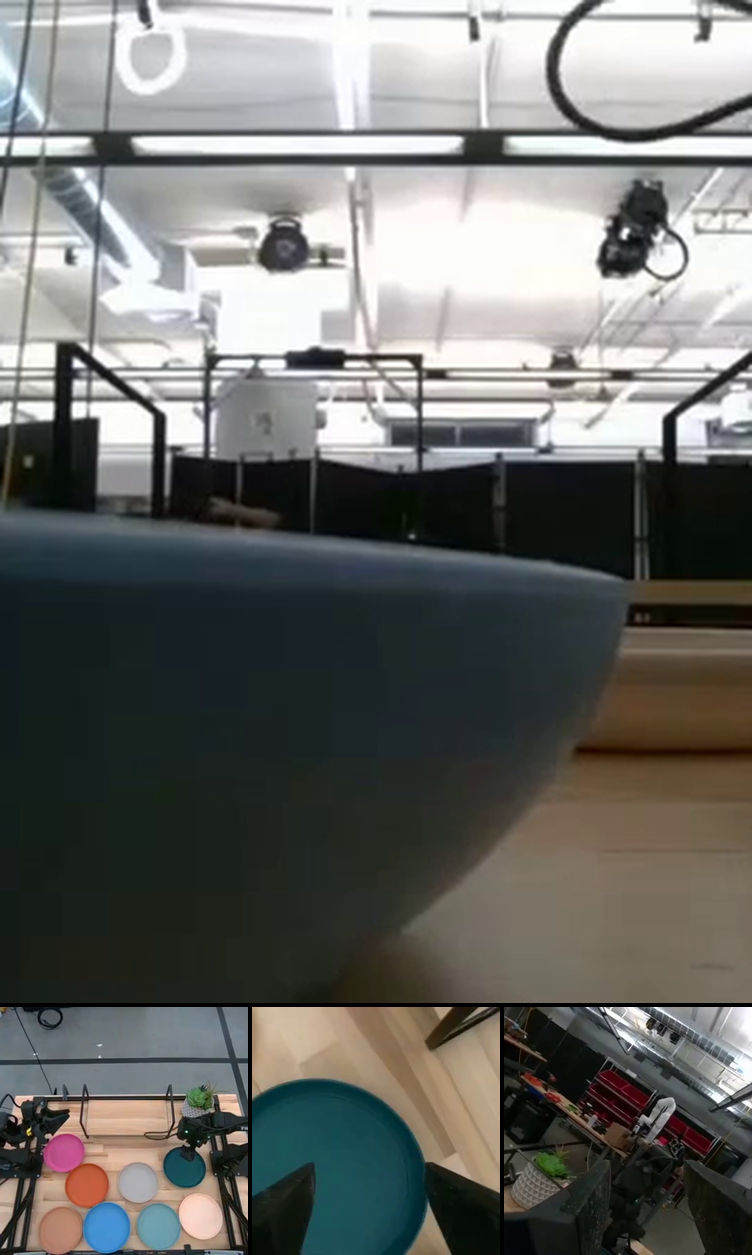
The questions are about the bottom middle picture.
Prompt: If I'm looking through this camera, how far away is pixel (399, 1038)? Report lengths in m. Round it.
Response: Approximately 0.21 metres.

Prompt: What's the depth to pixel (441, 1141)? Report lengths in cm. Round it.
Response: Its depth is about 22 centimetres.

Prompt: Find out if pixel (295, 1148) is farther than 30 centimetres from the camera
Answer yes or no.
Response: No

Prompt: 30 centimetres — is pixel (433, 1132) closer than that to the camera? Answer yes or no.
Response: Yes

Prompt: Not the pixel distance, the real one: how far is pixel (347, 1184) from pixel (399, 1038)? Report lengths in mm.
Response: The distance is about 147 millimetres.

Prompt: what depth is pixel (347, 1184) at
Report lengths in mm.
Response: Approximately 219 millimetres.

